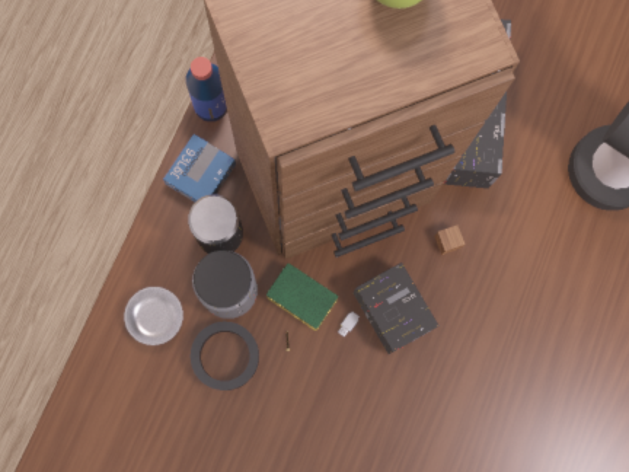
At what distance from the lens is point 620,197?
4.226 feet

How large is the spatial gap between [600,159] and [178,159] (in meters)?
0.645

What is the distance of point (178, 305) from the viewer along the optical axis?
4.115ft

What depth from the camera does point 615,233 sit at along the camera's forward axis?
4.305 ft

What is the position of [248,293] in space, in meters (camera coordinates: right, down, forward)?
(-0.095, 0.082, 1.168)

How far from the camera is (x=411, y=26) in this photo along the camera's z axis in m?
0.817

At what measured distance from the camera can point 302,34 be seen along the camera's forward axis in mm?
813

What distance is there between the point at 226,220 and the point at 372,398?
350mm

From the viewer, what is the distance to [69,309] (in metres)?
2.124

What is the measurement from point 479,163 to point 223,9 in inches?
21.78

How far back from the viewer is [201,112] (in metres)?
1.297

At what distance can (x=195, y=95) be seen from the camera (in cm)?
122.7

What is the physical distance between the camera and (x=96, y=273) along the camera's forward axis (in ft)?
7.041

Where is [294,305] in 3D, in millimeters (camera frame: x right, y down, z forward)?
(-30, 105, 1239)

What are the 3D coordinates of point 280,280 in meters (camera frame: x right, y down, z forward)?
(-0.052, 0.068, 1.246)
